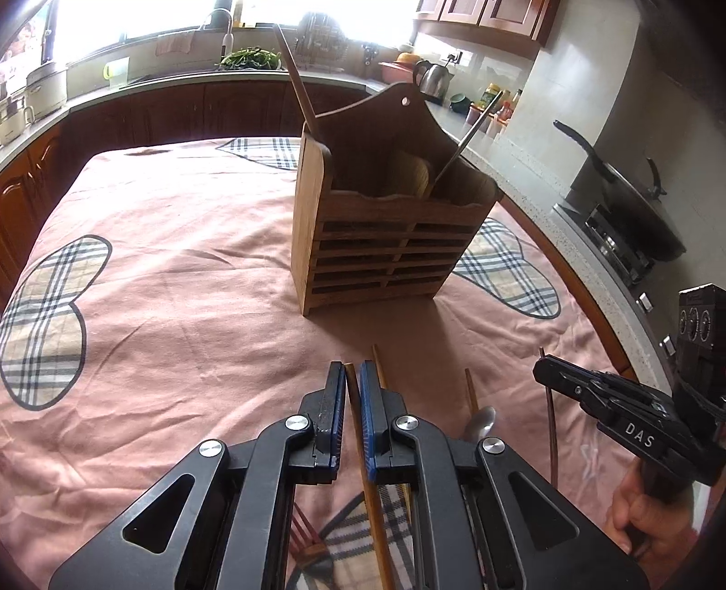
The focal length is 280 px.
Q1. Check: pixel <340, 520> nearer than 30 cm to camera?
A. No B. Yes
A1. B.

Q2. Estimate the distance between the camera and pixel <162, 110>.
A. 131.7 cm B. 78.1 cm
A2. B.

Q3. How far does the camera sit from pixel <420, 431>?
A. 7.1 cm B. 4.8 cm
A3. A.

